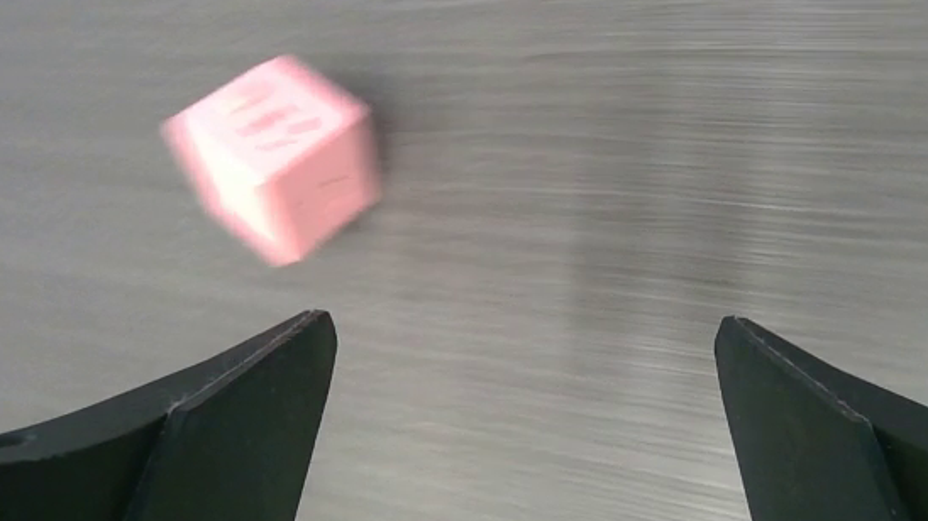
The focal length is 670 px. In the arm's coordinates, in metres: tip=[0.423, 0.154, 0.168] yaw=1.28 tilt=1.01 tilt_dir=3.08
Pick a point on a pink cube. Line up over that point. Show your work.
Pink cube: pixel (275, 159)
Spot straight below the gripper: (646, 322)
Gap right in the image: about -0.137 m
Gap up in the image: about 0.066 m
Image right, in the arm's axes = (cos(yaw), sin(yaw)) = (cos(1.28), sin(1.28)) = (0.287, 0.958)
Image up, in the arm's axes = (-sin(yaw), cos(yaw)) = (-0.958, 0.287)
Move = gap right * image right + gap up * image up = -0.137 * (0.287, 0.958) + 0.066 * (-0.958, 0.287) = (-0.103, -0.112) m
Target = tip + move = (0.423, 0.154) + (-0.103, -0.112) = (0.320, 0.042) m
Length of the move = sqrt((-0.103)^2 + (-0.112)^2) = 0.152 m
Lined up already (within 0.02 m)? 0.152 >= 0.02, so no
